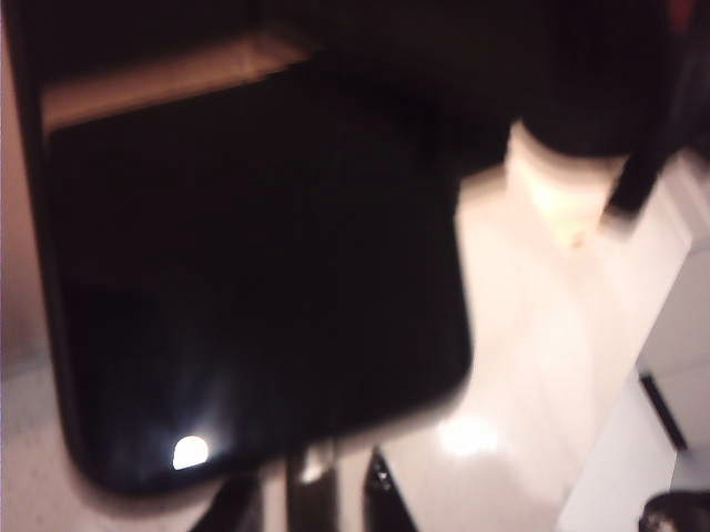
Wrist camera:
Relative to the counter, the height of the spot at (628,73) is 16.7 cm.
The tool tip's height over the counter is 10.0 cm.
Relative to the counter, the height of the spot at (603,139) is 15.7 cm.
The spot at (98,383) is 9.2 cm above the counter.
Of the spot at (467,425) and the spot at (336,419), the spot at (467,425) is lower.
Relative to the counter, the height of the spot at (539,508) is 0.0 cm.
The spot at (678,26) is 17.9 cm above the counter.
